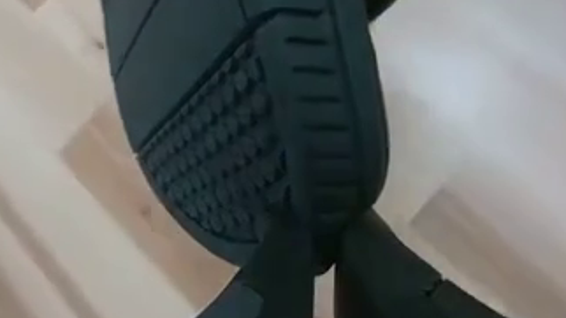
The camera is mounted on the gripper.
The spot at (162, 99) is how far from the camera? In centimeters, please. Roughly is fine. 13
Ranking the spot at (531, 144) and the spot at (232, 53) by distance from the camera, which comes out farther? spot at (531, 144)
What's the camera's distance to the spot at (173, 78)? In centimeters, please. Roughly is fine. 13
